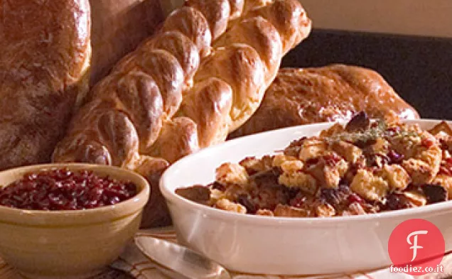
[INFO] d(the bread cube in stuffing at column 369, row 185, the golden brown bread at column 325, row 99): 0.310 meters
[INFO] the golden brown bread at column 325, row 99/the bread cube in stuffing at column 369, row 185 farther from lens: The golden brown bread
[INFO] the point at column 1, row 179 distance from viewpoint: 0.952 meters
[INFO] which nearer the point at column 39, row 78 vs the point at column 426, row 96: The point at column 39, row 78
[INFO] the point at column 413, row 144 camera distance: 1.014 meters
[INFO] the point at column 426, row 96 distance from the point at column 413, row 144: 0.417 meters
